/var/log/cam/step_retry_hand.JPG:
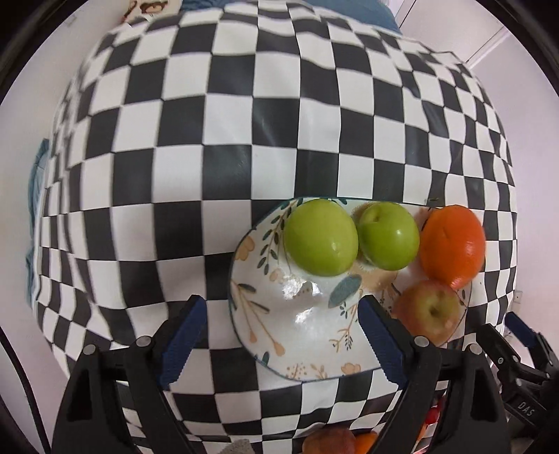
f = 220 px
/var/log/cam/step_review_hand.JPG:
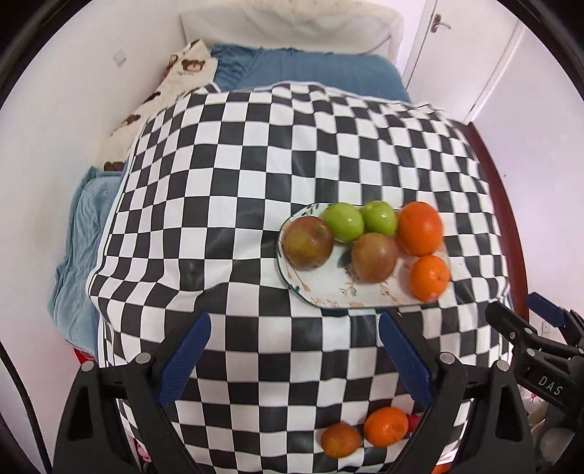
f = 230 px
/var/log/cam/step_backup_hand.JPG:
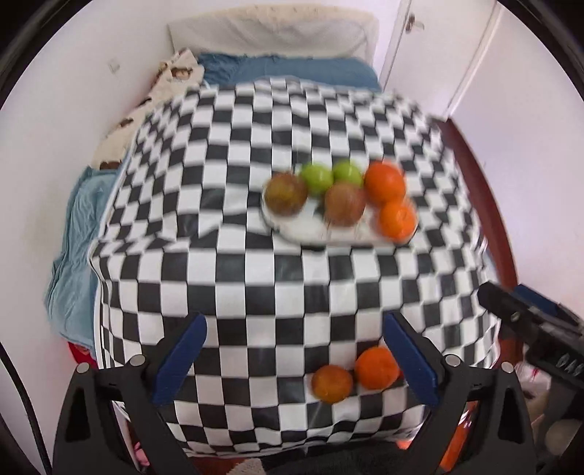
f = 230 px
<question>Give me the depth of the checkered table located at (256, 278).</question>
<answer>0.287 m.</answer>
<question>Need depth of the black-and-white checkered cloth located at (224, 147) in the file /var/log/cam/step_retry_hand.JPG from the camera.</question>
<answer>0.151 m.</answer>
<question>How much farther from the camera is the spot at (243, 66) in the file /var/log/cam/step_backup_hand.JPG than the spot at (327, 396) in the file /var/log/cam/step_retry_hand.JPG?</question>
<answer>0.960 m.</answer>
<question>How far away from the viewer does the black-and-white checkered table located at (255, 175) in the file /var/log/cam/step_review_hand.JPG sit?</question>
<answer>0.311 m.</answer>
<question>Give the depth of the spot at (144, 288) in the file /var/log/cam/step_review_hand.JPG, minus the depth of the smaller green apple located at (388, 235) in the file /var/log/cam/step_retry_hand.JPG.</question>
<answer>0.112 m.</answer>
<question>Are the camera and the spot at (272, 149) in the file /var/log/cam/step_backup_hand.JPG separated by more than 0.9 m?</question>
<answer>No.</answer>
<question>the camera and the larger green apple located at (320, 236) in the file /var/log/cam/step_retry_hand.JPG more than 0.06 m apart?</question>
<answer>Yes.</answer>
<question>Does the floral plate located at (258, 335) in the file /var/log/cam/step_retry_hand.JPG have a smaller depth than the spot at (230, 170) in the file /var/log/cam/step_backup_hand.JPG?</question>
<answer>Yes.</answer>
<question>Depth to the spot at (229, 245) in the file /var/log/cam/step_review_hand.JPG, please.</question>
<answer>0.293 m.</answer>
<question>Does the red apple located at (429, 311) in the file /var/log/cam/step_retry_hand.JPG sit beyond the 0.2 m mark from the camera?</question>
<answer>No.</answer>
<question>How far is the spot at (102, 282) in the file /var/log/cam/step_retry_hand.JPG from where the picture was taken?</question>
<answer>0.138 m.</answer>
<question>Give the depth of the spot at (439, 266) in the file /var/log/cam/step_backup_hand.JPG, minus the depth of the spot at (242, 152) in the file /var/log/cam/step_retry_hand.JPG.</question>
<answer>0.164 m.</answer>
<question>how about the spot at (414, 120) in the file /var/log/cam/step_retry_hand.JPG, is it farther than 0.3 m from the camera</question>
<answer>No.</answer>
